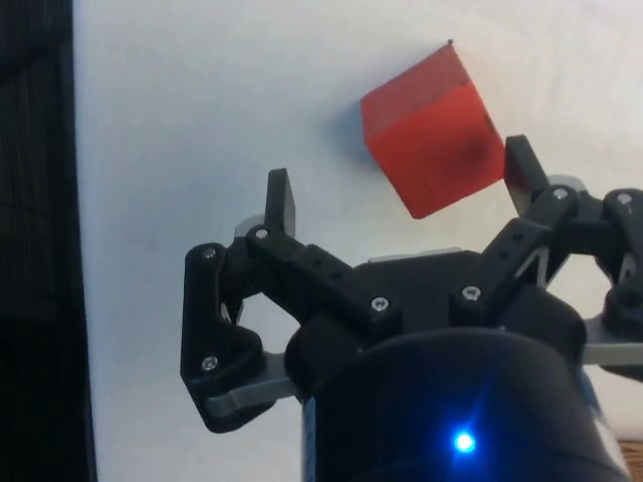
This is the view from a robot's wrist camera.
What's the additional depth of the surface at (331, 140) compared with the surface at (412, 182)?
~4.5 cm

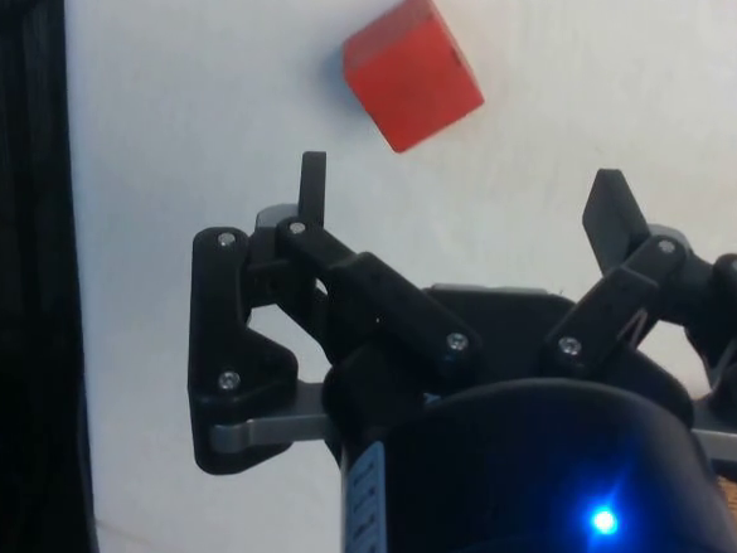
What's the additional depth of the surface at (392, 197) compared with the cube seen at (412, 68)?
~9.4 cm

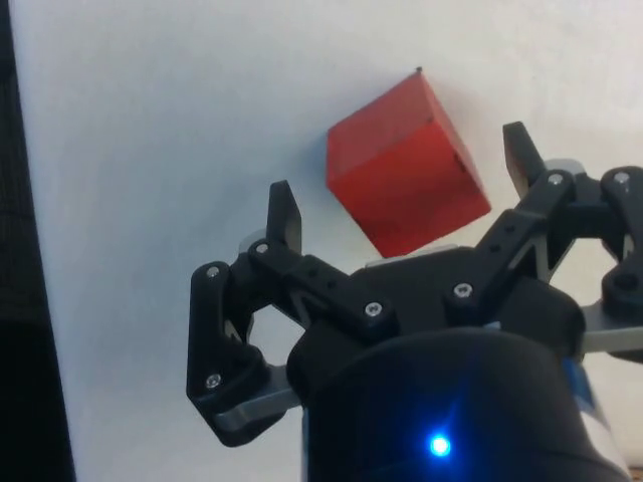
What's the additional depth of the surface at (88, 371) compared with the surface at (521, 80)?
~11.0 cm

